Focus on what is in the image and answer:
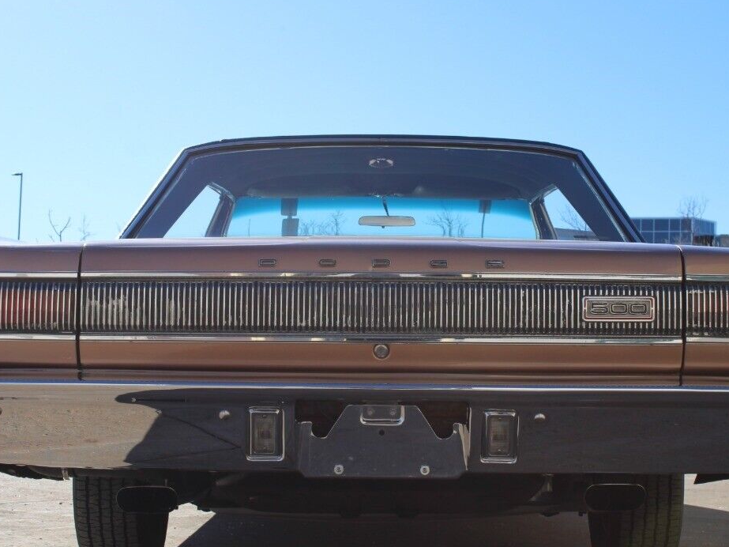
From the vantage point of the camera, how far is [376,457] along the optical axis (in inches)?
118

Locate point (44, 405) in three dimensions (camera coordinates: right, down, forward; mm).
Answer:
(-863, 355, 3094)

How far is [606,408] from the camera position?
3.04 m

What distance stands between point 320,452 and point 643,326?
0.95 meters

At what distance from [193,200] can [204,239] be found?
86 cm

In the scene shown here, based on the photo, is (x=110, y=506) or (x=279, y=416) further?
(x=110, y=506)

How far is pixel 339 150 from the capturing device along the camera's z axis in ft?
14.0

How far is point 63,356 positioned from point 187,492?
1.97 ft

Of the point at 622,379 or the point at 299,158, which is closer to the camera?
the point at 622,379

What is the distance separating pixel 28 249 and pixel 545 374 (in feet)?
4.91

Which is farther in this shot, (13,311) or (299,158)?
(299,158)

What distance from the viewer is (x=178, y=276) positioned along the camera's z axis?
3.19 metres

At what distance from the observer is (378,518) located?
339cm

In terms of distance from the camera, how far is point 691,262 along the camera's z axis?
3172 mm

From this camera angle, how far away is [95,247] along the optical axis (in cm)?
324

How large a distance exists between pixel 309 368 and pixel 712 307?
1126 mm

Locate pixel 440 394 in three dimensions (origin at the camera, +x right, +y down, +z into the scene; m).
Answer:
(0.20, 0.32, 3.02)

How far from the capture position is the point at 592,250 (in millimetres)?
3198

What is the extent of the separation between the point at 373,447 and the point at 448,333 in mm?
377

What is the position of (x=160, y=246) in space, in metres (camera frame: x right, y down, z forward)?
(-0.58, -0.08, 3.25)

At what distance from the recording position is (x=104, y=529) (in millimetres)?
3897
